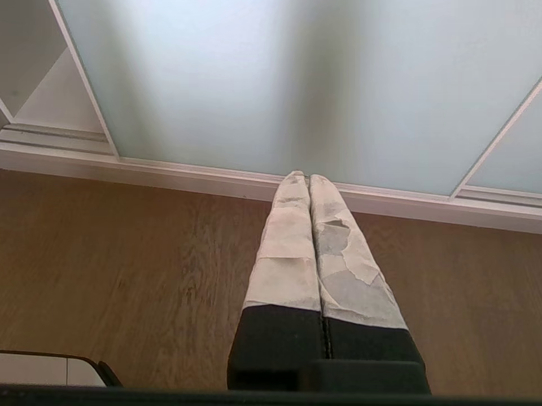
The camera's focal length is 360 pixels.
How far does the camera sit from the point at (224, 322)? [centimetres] 73.2 centimetres.
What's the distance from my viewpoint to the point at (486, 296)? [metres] 0.810 metres.
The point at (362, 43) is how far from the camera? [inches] 22.3 inches.
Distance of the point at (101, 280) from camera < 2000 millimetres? Yes.
